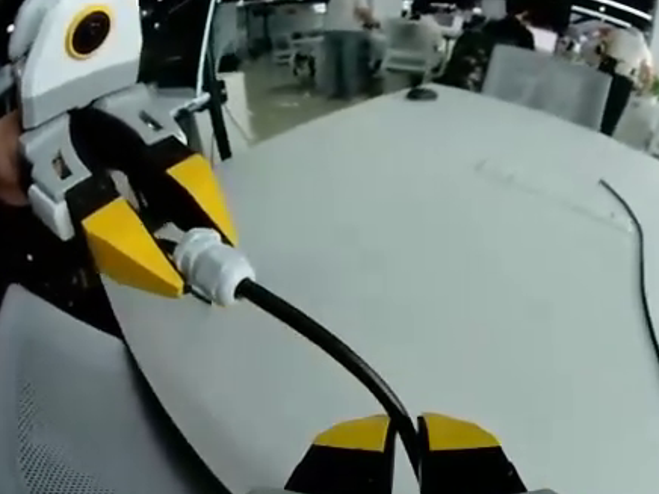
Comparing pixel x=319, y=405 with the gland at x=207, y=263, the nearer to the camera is the gland at x=207, y=263.
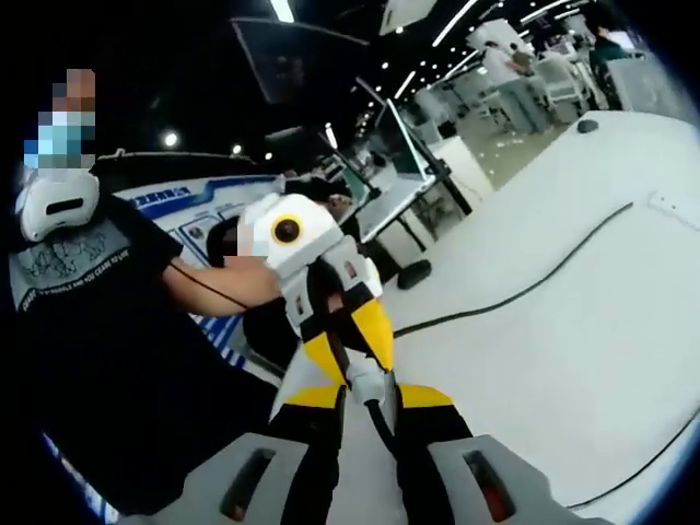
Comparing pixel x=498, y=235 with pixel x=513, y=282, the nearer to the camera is pixel x=513, y=282.
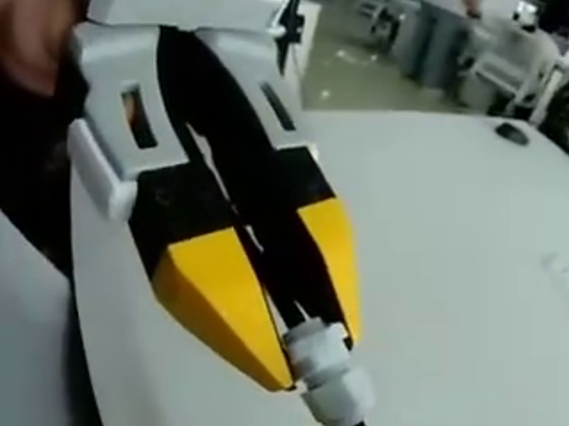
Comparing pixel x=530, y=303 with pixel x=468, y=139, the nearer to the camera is pixel x=530, y=303.
